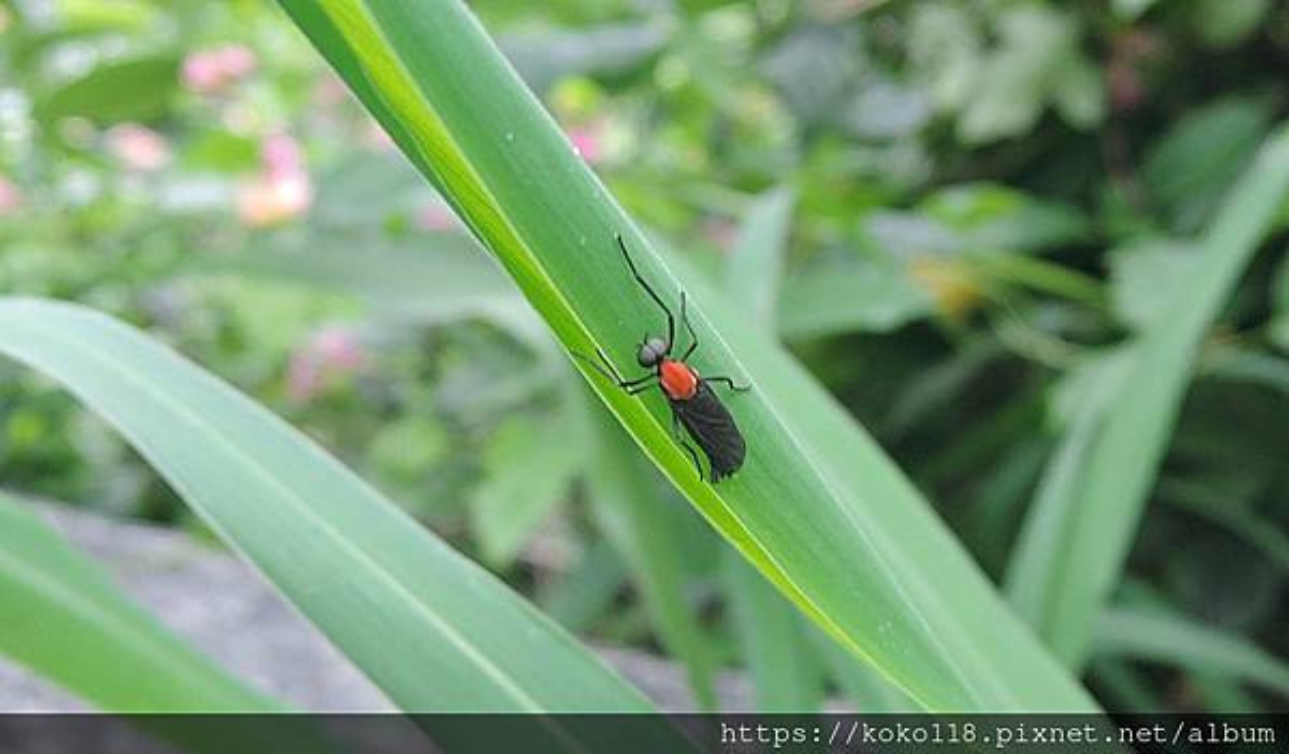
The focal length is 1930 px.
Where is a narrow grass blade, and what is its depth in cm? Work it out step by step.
Location: (647, 546)
Opposite edges: (591, 407), (712, 707)
Size in pixels = √((712 − 591)² + (707 − 407)²) = 323 px
True size ≈ 3.6 cm
Distance from the camera = focal length × true size / size in pixels = 1930 × 3.6 / 323 = 21.5 cm
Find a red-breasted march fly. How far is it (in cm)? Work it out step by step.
Location: (682, 389)
Opposite edges: (615, 237), (733, 471)
Size in pixels = √((733 − 615)² + (471 − 237)²) = 262 px
True size ≈ 1.7 cm
Distance from the camera = focal length × true size / size in pixels = 1930 × 1.7 / 262 = 12.5 cm
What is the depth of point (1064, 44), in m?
0.297
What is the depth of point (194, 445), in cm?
14.9
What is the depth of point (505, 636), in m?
0.152
